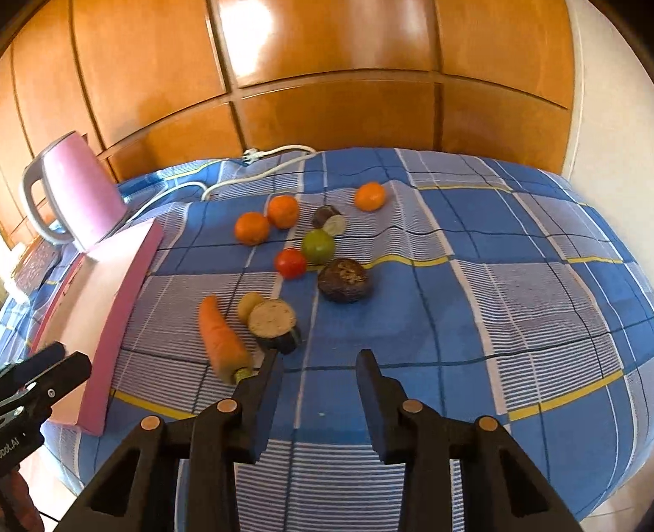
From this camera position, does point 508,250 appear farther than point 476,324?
Yes

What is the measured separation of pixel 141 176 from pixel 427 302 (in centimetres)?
63.3

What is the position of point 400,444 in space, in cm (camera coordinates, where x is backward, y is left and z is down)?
(-6.2, -2.2, 5.2)

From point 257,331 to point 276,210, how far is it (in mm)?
158

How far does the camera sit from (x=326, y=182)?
0.368 meters

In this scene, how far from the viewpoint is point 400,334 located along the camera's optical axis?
18.3 cm

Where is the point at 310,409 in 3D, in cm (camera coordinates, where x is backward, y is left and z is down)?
(-14.5, 1.0, 8.9)

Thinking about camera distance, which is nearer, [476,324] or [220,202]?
[476,324]

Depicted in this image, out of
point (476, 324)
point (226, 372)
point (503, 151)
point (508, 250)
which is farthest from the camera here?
point (503, 151)

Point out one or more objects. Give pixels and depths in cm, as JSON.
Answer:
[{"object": "small yellowish fruit", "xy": [249, 306], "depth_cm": 19.7}, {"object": "blue checked tablecloth", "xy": [473, 296], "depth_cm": 19.8}]

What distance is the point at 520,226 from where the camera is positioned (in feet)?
0.879

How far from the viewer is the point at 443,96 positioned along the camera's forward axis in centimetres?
38.8

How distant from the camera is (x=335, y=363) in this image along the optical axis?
0.564 feet

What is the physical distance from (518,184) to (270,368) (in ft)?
1.539

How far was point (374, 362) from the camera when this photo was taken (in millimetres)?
105

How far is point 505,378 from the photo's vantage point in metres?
0.139

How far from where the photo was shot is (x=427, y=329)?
0.593ft

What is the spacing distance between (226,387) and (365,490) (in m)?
0.119
